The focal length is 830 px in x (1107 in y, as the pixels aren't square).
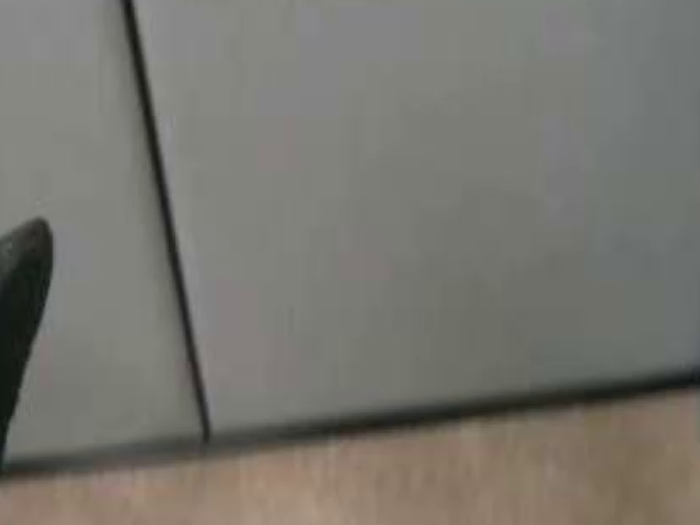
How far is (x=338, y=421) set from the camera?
2.248 feet

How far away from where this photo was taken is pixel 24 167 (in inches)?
21.08

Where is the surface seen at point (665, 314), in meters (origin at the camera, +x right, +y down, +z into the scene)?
(0.243, 0.030, 0.644)

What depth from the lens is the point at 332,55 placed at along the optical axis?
20.11 inches

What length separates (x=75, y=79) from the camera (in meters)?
0.506

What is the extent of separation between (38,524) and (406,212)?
342mm

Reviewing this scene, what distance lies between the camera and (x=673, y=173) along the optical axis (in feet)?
1.888

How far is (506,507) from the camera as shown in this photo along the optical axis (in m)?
0.636

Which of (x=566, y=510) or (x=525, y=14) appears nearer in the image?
(x=525, y=14)

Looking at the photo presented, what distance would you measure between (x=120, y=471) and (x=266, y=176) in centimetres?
24.9

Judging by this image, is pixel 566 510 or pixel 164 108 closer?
pixel 164 108

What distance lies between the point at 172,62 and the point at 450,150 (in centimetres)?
18.5

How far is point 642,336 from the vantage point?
65.7cm

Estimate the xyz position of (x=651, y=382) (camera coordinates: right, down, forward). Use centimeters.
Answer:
(24.9, 7.4, 68.9)

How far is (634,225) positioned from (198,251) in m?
0.311

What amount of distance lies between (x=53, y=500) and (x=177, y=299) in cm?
17.4

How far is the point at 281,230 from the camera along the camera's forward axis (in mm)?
579

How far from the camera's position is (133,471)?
676mm

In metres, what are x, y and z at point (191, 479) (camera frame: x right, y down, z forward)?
(-0.128, 0.130, 0.668)

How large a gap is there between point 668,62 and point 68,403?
47.6 cm

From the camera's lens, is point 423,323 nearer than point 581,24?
No
